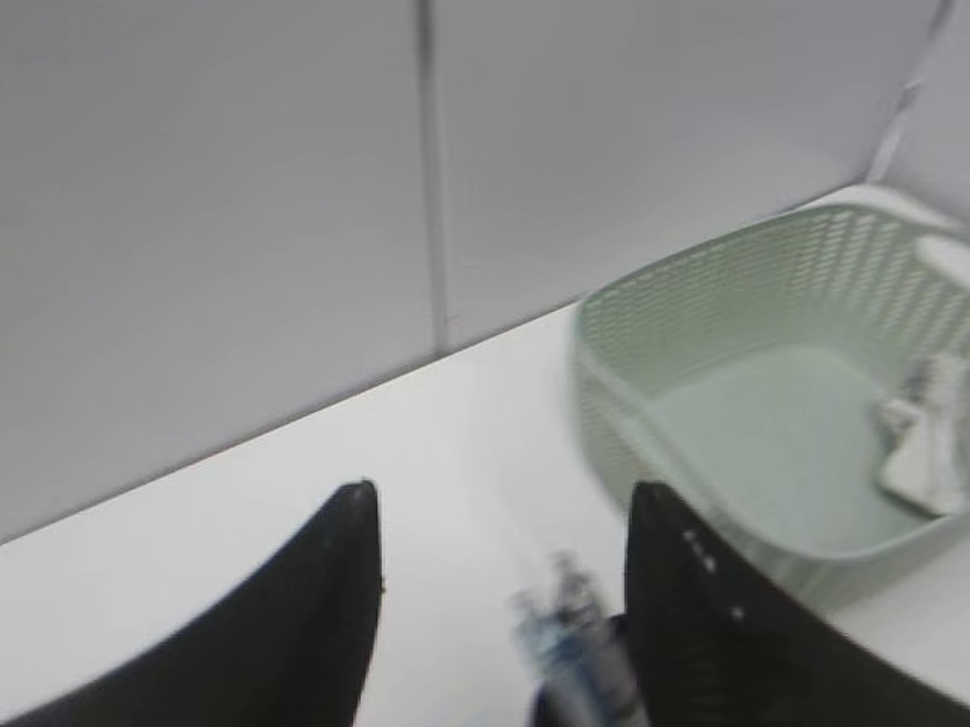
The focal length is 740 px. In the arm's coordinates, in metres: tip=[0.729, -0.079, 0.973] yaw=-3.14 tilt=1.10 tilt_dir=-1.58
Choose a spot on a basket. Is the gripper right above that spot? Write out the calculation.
Basket: pixel (682, 365)
Where the gripper would land: below the picture
Error right in the picture ≈ 0.112 m
Error up in the picture ≈ 0.213 m
Picture right, in the arm's axes = (cos(yaw), sin(yaw)) = (cos(-3.14), sin(-3.14)) = (-1.000, -0.002)
Picture up, in the arm's axes = (-sin(yaw), cos(yaw)) = (0.002, -1.000)
Move = error right × picture right + error up × picture up = 0.112 × (-1.000, -0.002) + 0.213 × (0.002, -1.000) = (-0.112, -0.213) m
Goal = tip + move = (0.729, -0.079) + (-0.112, -0.213) = (0.617, -0.292) m
Length of the move = √((-0.112)² + (-0.213)²) = 0.241 m
Lined up (within 0.02 m)? 0.241 ≥ 0.02, so no
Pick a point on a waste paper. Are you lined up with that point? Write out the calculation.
Waste paper: pixel (925, 439)
Where the gripper would land: below the picture
Error right in the picture ≈ 0.217 m
Error up in the picture ≈ 0.154 m
Picture right, in the arm's axes = (cos(yaw), sin(yaw)) = (cos(-3.14), sin(-3.14)) = (-1.000, -0.002)
Picture up, in the arm's axes = (-sin(yaw), cos(yaw)) = (0.002, -1.000)
Move = error right × picture right + error up × picture up = 0.217 × (-1.000, -0.002) + 0.154 × (0.002, -1.000) = (-0.217, -0.154) m
Goal = tip + move = (0.729, -0.079) + (-0.217, -0.154) = (0.512, -0.233) m
Length of the move = √((-0.217)² + (-0.154)²) = 0.266 m
Lined up (within 0.02 m)? 0.266 ≥ 0.02, so no
